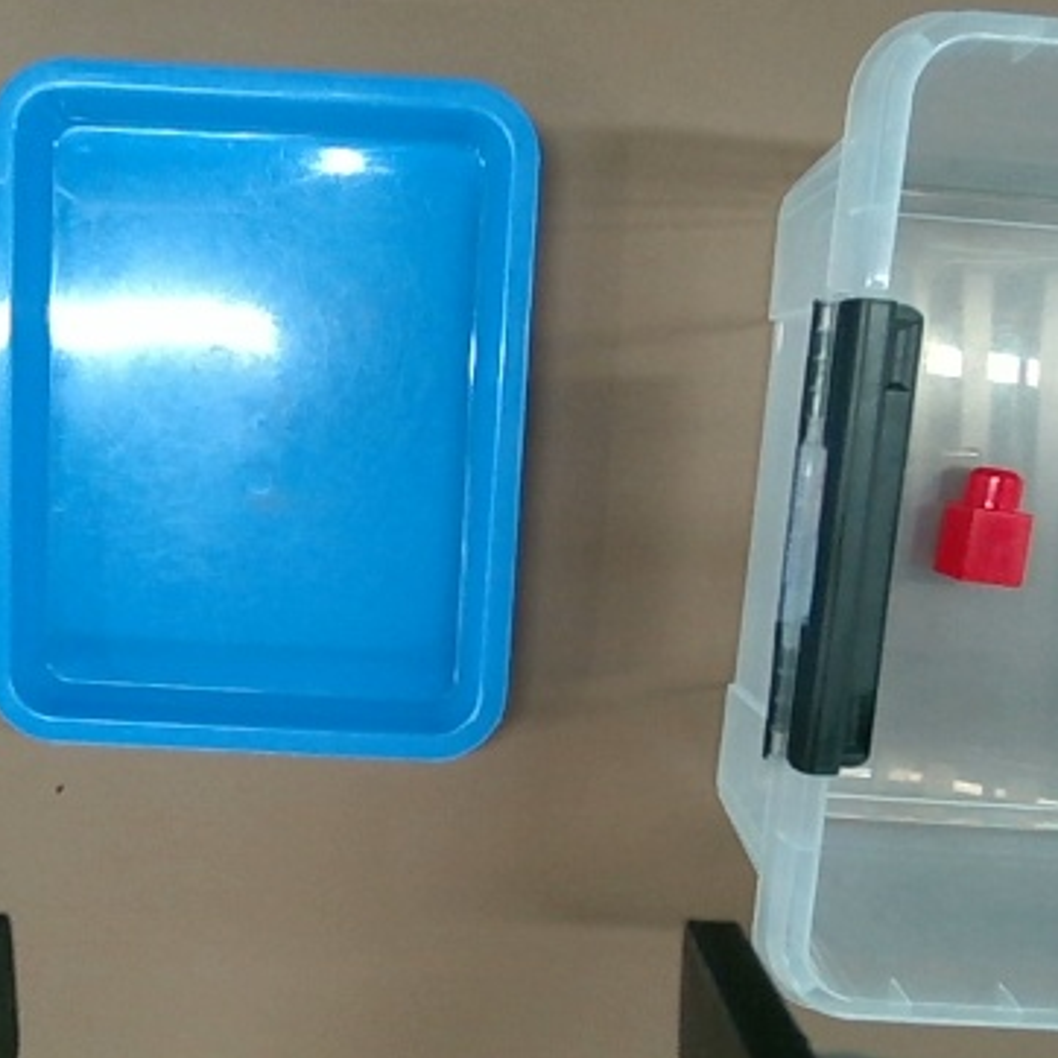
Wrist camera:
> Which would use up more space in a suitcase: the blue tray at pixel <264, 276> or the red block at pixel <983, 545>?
the blue tray
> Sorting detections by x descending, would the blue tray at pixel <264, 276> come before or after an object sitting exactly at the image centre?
after
